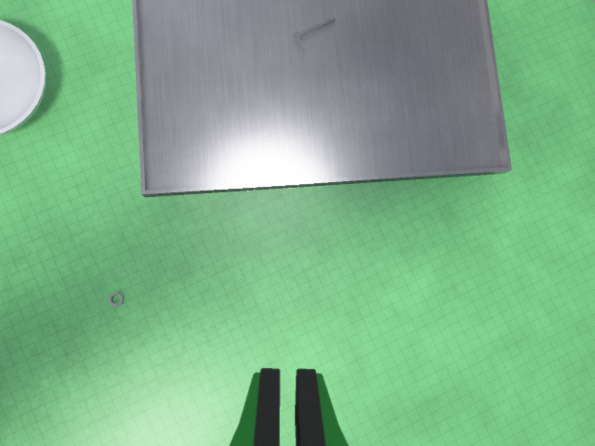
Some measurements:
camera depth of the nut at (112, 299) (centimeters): 36.8
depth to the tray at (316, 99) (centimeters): 40.5
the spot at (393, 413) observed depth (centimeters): 38.0
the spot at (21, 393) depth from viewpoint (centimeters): 35.6
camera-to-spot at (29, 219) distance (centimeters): 37.2
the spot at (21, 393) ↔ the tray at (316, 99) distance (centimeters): 31.7
